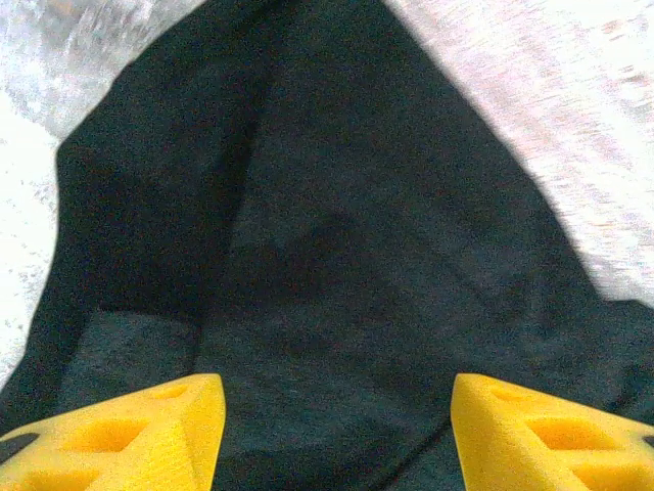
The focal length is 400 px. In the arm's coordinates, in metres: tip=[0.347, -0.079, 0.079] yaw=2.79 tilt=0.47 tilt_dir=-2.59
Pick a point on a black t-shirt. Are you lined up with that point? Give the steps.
Black t-shirt: pixel (248, 135)
Going straight down, the gripper lands at: (298, 340)
Error right in the picture ≈ -0.014 m
Error up in the picture ≈ 0.068 m
Picture right, in the arm's axes = (cos(yaw), sin(yaw)) = (cos(2.79), sin(2.79)) = (-0.939, 0.344)
Picture up, in the arm's axes = (-sin(yaw), cos(yaw)) = (-0.344, -0.939)
Move = error right × picture right + error up × picture up = -0.014 × (-0.939, 0.344) + 0.068 × (-0.344, -0.939) = (-0.010, -0.069) m
New position = tip + move = (0.347, -0.079) + (-0.010, -0.069) = (0.337, -0.148) m
Distance to move = √((-0.010)² + (-0.069)²) = 0.070 m
Lined up (within 0.02 m)? 0.070 ≥ 0.02, so no
